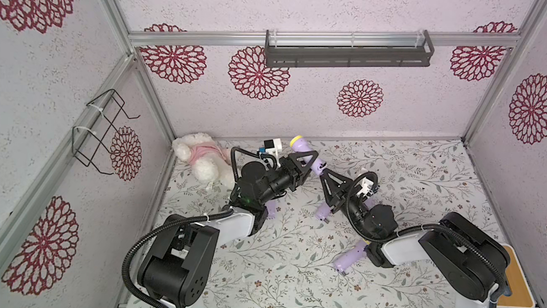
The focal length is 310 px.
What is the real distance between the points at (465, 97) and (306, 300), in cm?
89.4
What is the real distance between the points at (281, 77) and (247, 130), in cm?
28.5
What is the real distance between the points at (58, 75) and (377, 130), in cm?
101.3
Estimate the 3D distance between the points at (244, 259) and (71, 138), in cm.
53.1
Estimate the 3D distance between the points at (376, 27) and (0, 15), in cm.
86.5
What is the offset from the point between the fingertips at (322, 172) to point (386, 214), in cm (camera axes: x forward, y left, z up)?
-11.9, -14.1, -9.5
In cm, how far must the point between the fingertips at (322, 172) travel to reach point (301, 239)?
25.7
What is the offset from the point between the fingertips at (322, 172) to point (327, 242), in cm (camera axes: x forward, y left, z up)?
13.7, -2.2, -21.8
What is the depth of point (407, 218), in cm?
101.2
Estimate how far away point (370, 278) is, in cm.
88.7
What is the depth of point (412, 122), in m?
1.229
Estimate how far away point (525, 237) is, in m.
0.955
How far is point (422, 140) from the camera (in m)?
1.234
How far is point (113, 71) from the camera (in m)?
0.896
